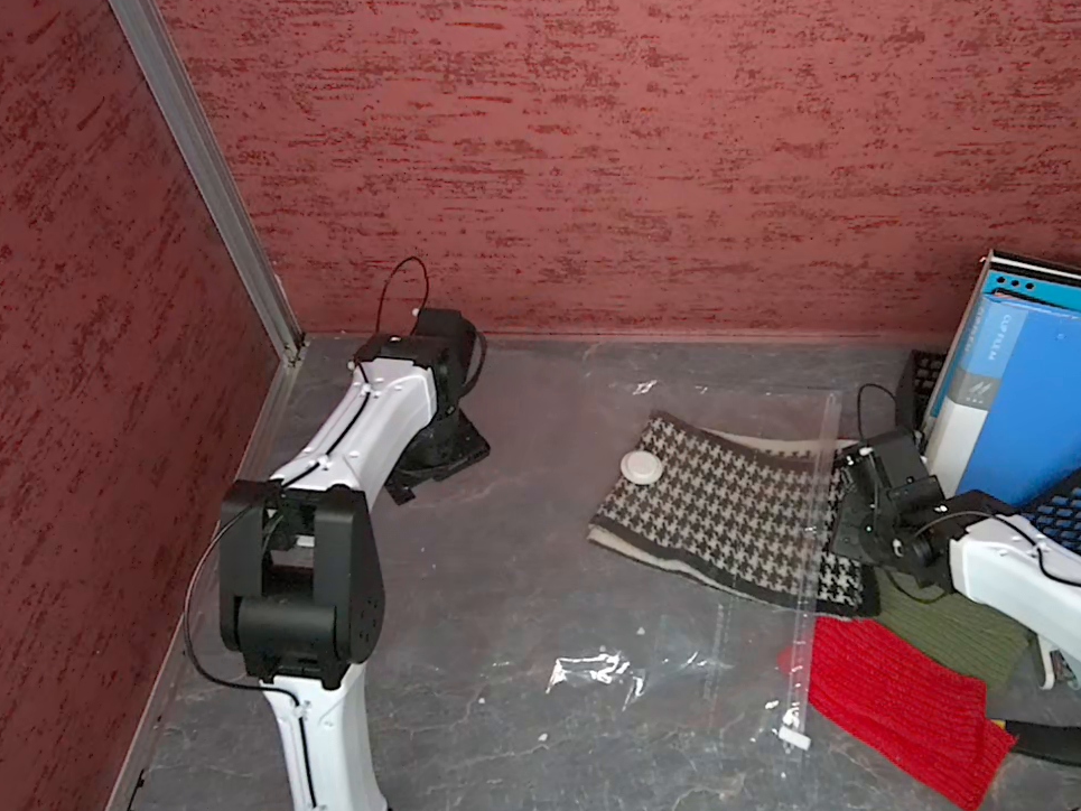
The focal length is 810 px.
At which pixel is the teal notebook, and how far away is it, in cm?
(1046, 280), 87.9 cm
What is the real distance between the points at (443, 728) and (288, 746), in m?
0.293
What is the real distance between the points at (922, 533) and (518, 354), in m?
0.717
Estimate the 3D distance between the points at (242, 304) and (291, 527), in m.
0.706
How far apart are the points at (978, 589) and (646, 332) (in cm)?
73.9
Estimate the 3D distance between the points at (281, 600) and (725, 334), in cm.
84.9
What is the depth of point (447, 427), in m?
0.805
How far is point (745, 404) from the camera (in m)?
1.129
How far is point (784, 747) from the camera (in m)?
0.837
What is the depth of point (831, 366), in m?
1.208
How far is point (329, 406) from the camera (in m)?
1.160
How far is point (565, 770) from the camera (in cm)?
84.2
